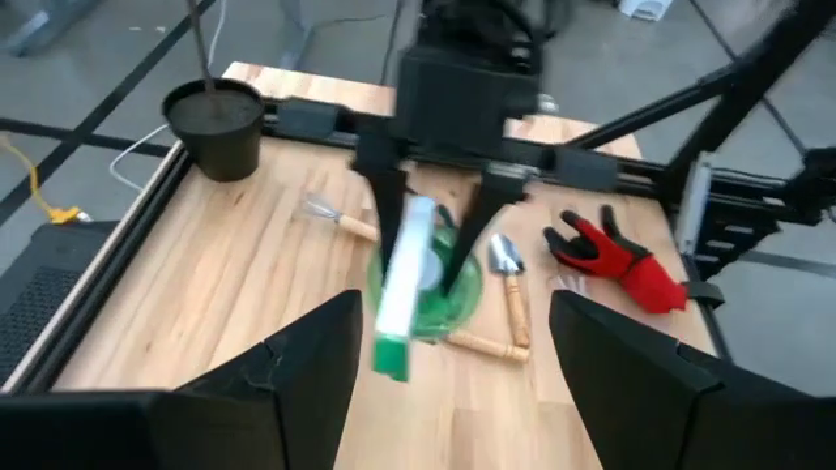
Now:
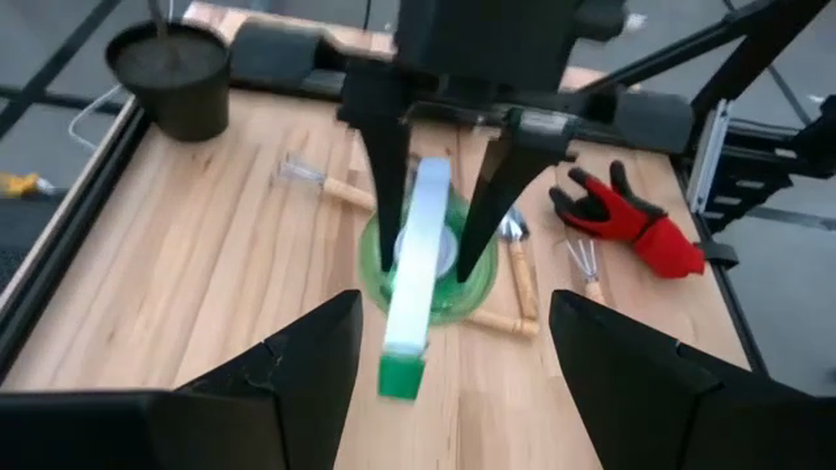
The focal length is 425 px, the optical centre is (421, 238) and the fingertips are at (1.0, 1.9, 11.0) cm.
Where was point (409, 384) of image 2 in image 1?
[398, 361]
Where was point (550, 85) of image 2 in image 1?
[496, 148]
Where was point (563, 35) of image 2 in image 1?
[497, 115]
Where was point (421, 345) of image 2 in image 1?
[407, 335]
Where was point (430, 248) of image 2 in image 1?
[414, 265]
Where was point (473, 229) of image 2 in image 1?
[458, 255]
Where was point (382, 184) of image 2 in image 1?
[382, 219]
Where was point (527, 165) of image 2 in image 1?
[489, 203]
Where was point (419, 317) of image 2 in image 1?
[409, 315]
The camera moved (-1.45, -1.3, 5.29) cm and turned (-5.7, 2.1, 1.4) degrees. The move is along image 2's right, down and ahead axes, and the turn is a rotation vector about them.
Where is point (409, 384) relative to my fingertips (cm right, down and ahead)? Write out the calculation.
Match in image 1: (398, 361)
Lens distortion: small
With the camera's turn undone = (398, 361) rotated by (5.7, -2.1, -1.4) degrees = (385, 317)
Parallax in y = 317 - 384 = -67 px
Pixels from centre = 317 - 238 = 79 px
Depth = (focal length · move down - pixels from centre · move ahead) / parallax = (425 · (-1.3) - 79 · 5.29) / (-67) = (-552.5 - 417.91) / (-67) = -970.41 / (-67) = 14.5 cm
Right of the camera = (x - centre x) · depth / focal length = (409 - 421) · 14.5 / 425 = -0.4 cm
Down from the camera = (y - centre y) · depth / focal length = (384 - 238) · 14.5 / 425 = 5.0 cm
Offset = (right, down, depth) - fingertips = (-0.4, 5.0, 14.5) - (1.0, 1.9, 11.0) = (-1.4, 3.1, 3.5) cm
If I closed now, would that point be between the fingertips? no
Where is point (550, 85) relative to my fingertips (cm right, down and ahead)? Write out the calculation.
Match in image 1: (496, 148)
Lens distortion: small
With the camera's turn undone = (496, 148) rotated by (5.7, -2.1, -1.4) degrees = (479, 102)
Parallax in x = 479 - 550 = -71 px
Pixels from centre = 479 - 421 = 58 px
Depth = (focal length · move right - pixels from centre · move ahead) / parallax = (425 · (-1.45) - 58 · 5.29) / (-71) = (-616.25 - 306.82) / (-71) = -923.07 / (-71) = 13.0 cm
Right of the camera = (x - centre x) · depth / focal length = (550 - 421) · 13.0 / 425 = 3.9 cm
Down from the camera = (y - centre y) · depth / focal length = (85 - 238) · 13.0 / 425 = -4.7 cm
Offset = (right, down, depth) - fingertips = (3.9, -4.7, 13.0) - (1.0, 1.9, 11.0) = (2.9, -6.6, 2.0) cm
If I closed now, would that point be between the fingertips? no
